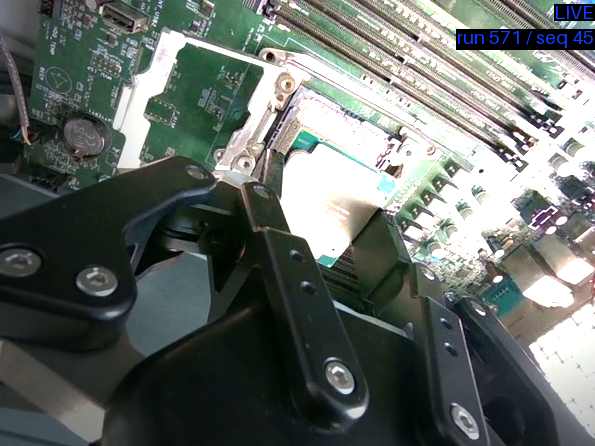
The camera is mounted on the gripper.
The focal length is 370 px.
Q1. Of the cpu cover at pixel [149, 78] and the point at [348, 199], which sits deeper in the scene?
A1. The point at [348, 199]

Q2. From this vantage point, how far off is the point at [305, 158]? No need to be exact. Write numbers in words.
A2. Fourteen centimetres

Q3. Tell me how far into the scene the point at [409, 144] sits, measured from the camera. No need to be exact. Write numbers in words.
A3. Eighteen centimetres

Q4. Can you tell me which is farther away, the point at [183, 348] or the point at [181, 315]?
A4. The point at [181, 315]

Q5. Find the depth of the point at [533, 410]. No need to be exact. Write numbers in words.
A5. Nine centimetres

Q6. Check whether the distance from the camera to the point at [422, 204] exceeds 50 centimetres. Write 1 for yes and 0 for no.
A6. 0

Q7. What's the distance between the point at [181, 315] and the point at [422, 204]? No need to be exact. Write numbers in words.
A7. Fifteen centimetres

